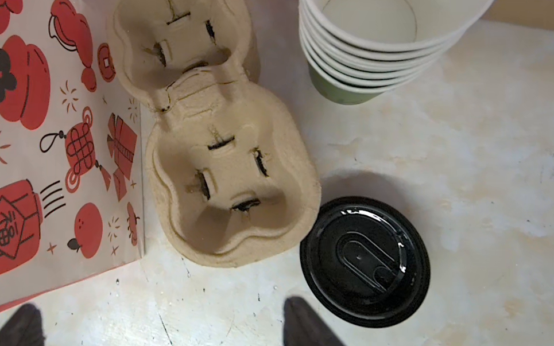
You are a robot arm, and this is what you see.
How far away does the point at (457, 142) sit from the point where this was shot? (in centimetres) 38.5 cm
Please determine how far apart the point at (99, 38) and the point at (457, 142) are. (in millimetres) 317 mm
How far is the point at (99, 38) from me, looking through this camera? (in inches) 11.5 in
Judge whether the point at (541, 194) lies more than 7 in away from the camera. yes
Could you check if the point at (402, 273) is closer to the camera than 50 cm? yes
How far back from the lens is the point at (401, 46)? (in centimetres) 20.1 cm
